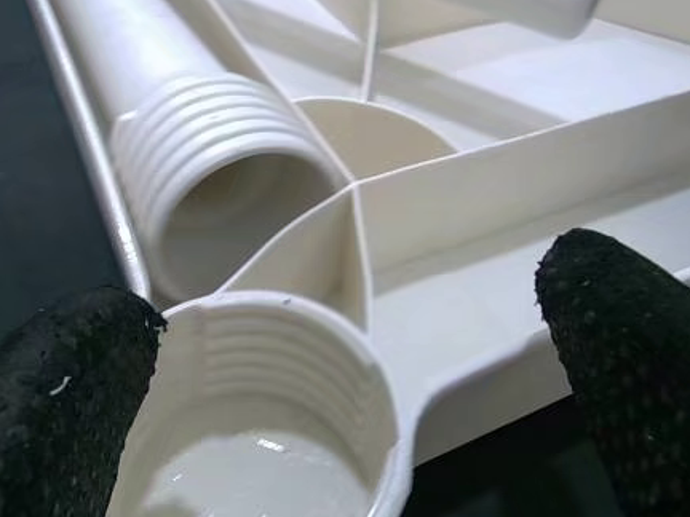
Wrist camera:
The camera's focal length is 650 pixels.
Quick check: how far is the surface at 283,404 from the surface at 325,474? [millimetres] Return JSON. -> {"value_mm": 16}
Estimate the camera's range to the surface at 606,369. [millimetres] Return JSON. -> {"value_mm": 82}
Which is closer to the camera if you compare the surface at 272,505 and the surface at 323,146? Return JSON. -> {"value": "surface at 272,505"}
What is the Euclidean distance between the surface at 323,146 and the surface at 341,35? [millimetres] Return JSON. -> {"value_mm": 136}
